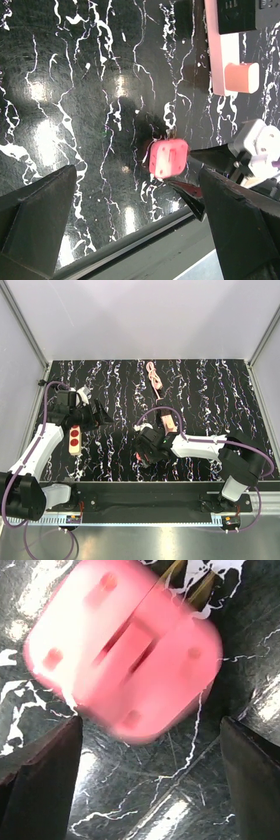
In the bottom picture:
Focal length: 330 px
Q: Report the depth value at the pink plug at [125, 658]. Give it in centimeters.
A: About 12.4 centimeters.
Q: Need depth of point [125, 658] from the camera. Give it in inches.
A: About 4.9 inches.
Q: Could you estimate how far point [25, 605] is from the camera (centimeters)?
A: About 13.8 centimeters.
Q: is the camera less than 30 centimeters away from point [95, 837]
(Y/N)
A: Y.
